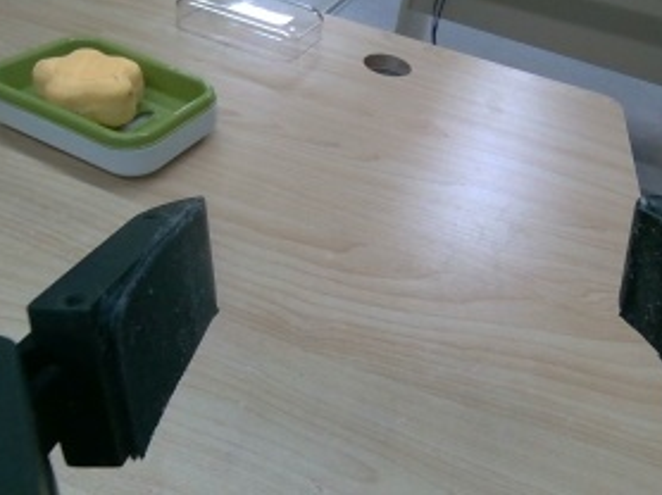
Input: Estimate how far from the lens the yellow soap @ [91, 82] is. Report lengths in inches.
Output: 13 inches.
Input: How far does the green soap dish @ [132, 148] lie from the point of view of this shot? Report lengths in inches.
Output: 12 inches.
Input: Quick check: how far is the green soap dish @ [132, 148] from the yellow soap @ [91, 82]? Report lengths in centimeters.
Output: 6 centimeters.
